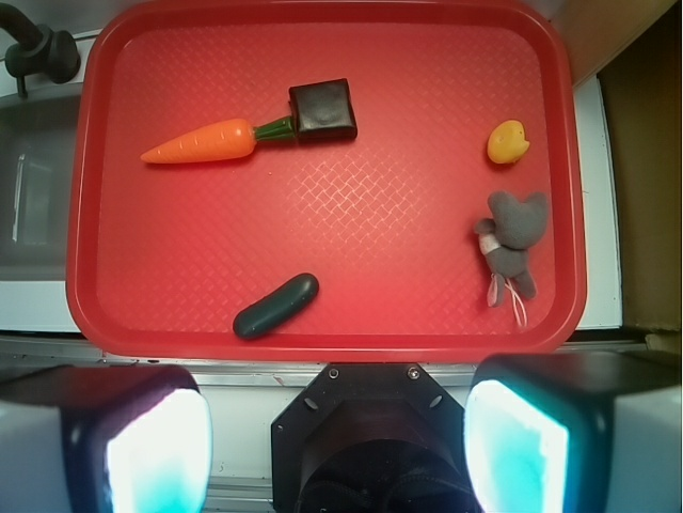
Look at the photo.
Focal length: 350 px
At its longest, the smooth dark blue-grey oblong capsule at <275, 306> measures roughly 7.7 centimeters.
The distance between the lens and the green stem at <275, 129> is 29.2 centimeters.
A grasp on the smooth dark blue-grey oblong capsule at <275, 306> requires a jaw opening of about 2.4 centimeters.
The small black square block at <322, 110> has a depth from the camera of 28.8 centimeters.
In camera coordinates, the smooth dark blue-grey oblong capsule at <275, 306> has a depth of 27.6 centimeters.
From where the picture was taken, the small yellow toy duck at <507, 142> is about 27.7 centimeters away.
